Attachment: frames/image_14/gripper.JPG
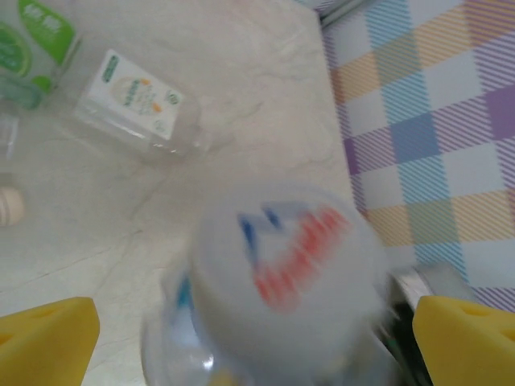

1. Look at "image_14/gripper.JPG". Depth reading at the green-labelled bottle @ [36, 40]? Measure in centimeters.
26.0 centimetres
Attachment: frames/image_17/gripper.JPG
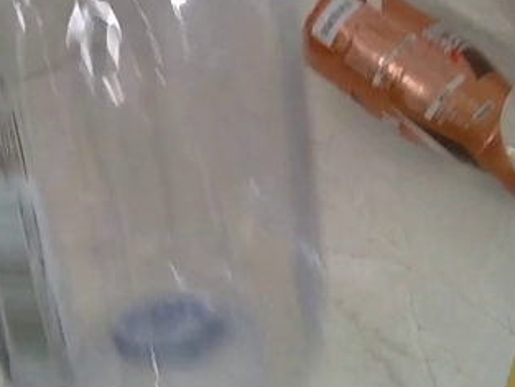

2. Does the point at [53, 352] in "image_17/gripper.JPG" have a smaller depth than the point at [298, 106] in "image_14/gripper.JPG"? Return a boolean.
True
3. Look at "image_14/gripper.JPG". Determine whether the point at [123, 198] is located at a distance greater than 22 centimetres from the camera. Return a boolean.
True
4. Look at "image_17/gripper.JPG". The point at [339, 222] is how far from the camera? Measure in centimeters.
35.9 centimetres
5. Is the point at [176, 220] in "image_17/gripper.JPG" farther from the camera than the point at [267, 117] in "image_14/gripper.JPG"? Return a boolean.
False
